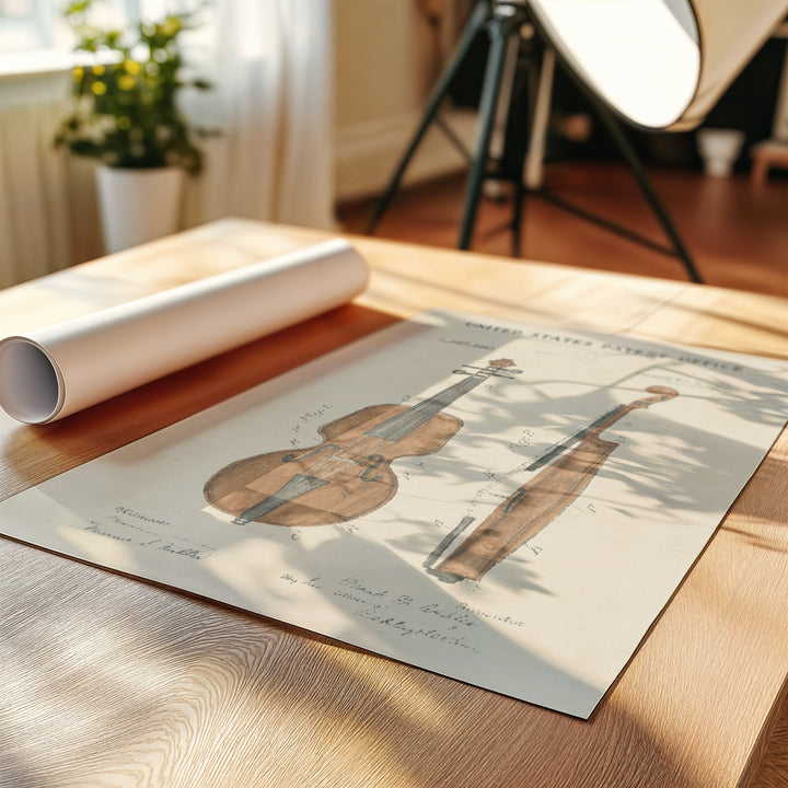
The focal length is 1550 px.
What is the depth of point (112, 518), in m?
2.431
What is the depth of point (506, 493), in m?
2.473
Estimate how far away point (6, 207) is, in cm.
514.5
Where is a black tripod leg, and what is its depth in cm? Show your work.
Location: (486, 120)
Edge pixels: (464, 247), (503, 18)
Size in pixels = √((503 − 464)² + (247 − 18)²) = 232 px
Physical size ≈ 60.0 cm
Distance = focal length × physical size ÷ size in pixels = 1550 × 60.0 ÷ 232 = 400.9 cm
